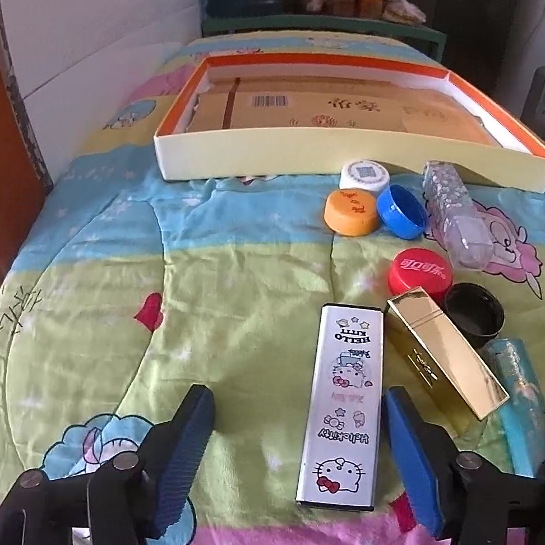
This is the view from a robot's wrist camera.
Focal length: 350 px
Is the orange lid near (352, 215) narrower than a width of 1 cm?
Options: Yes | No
No
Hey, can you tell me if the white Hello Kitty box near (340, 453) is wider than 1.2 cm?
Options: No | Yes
Yes
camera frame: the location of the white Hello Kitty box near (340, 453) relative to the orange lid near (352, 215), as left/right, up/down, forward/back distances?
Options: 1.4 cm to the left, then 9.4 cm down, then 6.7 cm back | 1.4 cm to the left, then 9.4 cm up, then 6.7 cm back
1.4 cm to the left, then 9.4 cm down, then 6.7 cm back
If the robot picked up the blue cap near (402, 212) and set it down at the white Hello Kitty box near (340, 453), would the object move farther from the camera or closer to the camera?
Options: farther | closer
closer
